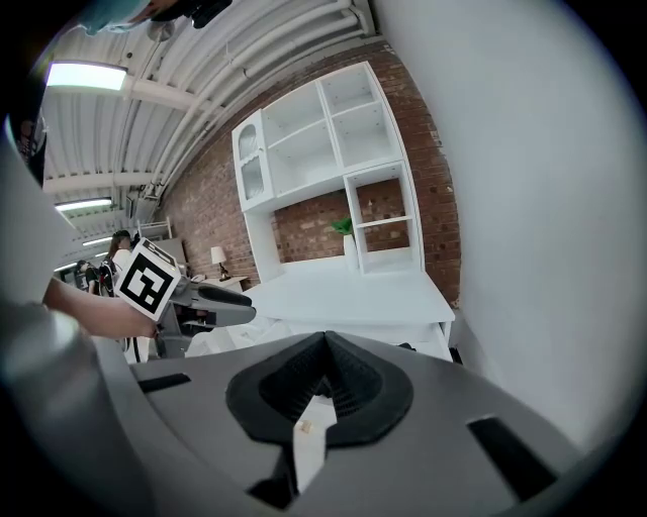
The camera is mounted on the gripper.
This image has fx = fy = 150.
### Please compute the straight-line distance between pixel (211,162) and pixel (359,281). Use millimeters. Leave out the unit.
2157

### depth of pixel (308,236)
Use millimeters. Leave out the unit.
1172

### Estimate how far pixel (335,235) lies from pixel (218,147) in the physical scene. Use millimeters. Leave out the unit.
1780

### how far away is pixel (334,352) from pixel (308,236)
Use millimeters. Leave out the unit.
1108

